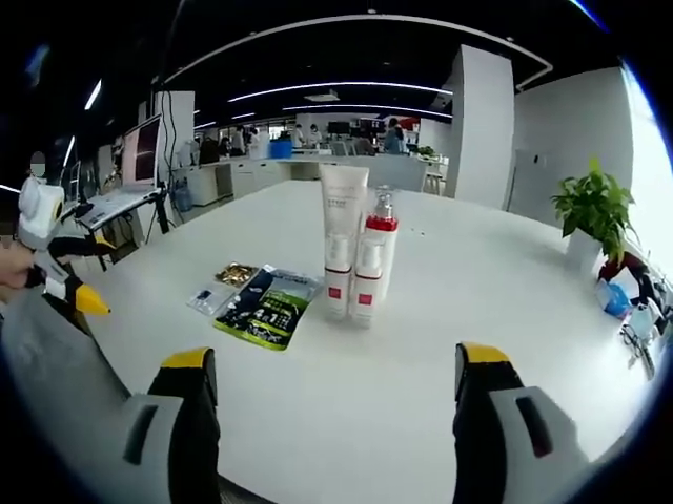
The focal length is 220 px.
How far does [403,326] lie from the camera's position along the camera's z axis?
0.897 feet

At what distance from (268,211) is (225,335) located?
1.665 feet

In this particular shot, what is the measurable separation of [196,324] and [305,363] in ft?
0.546

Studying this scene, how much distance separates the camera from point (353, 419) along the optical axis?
16.2 cm

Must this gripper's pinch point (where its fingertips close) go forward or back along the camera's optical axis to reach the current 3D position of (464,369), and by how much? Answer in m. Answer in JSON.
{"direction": "back", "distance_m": 0.051}

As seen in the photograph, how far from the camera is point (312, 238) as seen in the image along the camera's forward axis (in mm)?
512

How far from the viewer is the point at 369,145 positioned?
3.819 metres

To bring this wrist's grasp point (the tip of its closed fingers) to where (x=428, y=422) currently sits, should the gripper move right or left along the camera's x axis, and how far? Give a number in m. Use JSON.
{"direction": "right", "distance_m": 0.079}

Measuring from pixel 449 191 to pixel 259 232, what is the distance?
267.9cm

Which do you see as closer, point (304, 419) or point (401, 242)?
point (304, 419)

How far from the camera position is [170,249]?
1.470 ft

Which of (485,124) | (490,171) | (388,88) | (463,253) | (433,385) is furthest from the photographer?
(388,88)

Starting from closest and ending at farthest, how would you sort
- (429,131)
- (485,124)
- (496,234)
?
(496,234) < (485,124) < (429,131)

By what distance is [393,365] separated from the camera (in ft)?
0.715

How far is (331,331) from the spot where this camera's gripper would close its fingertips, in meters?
0.147

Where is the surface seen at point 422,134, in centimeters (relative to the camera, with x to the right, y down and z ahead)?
(234.3, -312.1, 501.3)

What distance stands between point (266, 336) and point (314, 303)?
87 millimetres

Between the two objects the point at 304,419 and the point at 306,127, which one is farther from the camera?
the point at 306,127

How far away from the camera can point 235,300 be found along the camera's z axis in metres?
0.305

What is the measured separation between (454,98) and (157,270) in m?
3.233

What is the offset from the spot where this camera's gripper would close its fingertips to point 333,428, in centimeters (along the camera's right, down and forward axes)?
(-1.2, 10.7, 2.6)

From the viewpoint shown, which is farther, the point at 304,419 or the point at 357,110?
the point at 357,110

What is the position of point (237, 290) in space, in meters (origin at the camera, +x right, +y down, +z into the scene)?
(-0.158, 0.064, 0.330)

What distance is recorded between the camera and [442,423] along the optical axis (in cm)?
14.6

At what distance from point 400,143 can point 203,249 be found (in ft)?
13.370

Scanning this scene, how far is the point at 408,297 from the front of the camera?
12.86 inches

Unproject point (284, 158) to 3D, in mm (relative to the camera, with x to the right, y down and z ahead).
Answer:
(-671, -1243, 2715)
